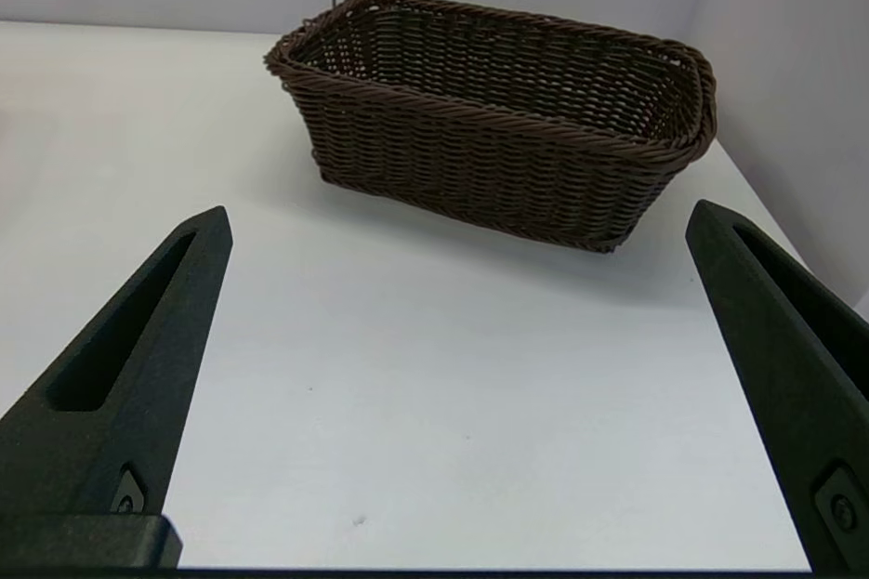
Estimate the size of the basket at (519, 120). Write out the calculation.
Actual size ≈ 25.7 cm
Edge pixels: (276, 75), (697, 158)
Size in the image = sqrt((697 - 276)^2 + (158 - 75)^2) = 429 px
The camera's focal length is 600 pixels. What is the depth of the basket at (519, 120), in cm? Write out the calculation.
Distance from the camera = focal length * actual size / size in the image = 600 * 25.7 / 429 = 35.9 cm
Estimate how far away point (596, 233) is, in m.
0.389
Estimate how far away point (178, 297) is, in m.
0.094
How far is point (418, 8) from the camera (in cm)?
51.4
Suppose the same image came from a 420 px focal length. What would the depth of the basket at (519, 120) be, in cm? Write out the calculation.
Distance from the camera = focal length * actual size / size in the image = 420 * 25.7 / 429 = 25.2 cm
